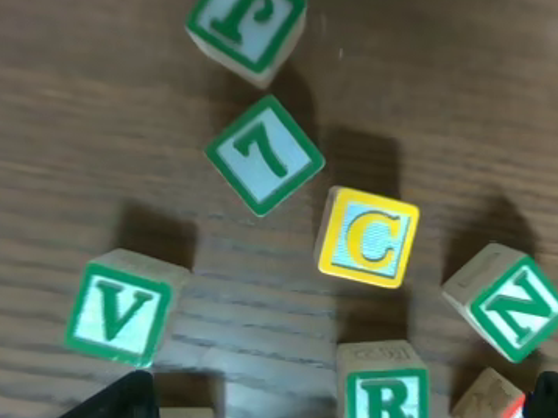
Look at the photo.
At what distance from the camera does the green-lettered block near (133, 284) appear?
166 millimeters

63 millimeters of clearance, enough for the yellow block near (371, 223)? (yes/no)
Yes

